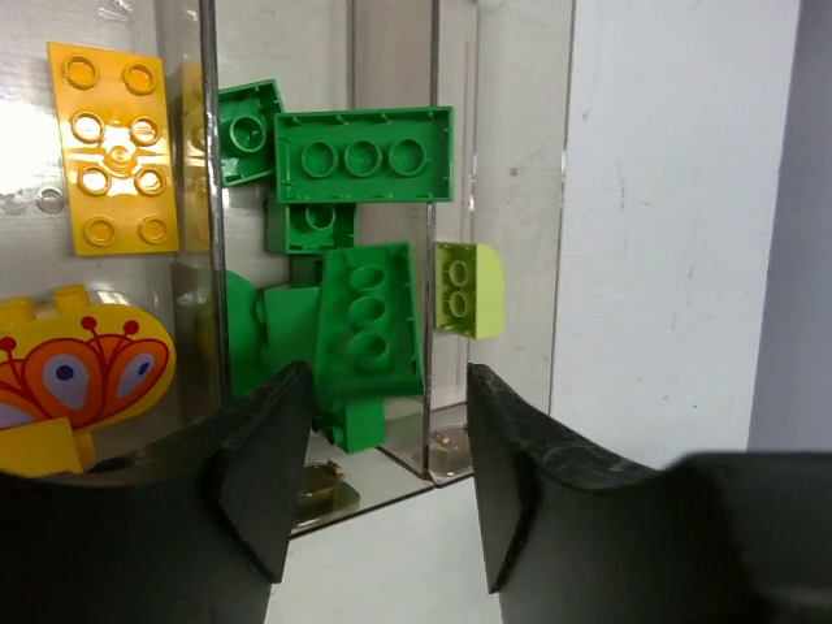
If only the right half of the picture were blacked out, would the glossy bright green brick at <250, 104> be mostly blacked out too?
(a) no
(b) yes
a
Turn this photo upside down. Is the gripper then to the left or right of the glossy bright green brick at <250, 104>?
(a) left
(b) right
a
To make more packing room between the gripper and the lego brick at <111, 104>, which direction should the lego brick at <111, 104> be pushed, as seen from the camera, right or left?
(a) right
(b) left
b
